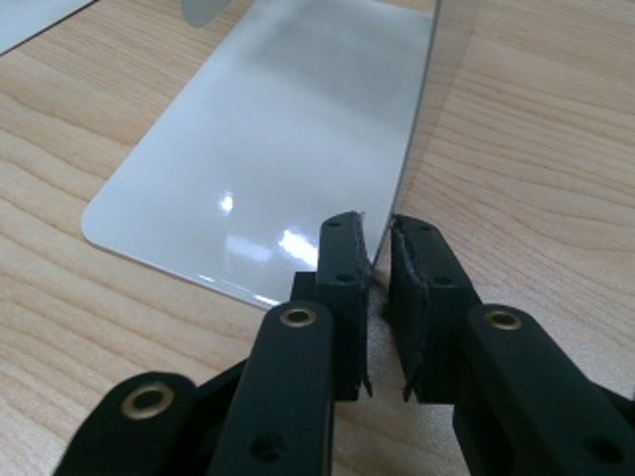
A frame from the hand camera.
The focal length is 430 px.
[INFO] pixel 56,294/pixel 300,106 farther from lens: Pixel 300,106
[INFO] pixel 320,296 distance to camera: 3.0 inches
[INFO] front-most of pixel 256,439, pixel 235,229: Pixel 256,439
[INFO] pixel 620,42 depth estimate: 6.2 inches
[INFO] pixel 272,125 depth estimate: 5.7 inches
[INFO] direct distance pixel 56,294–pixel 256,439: 3.7 inches
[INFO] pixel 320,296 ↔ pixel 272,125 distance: 3.3 inches
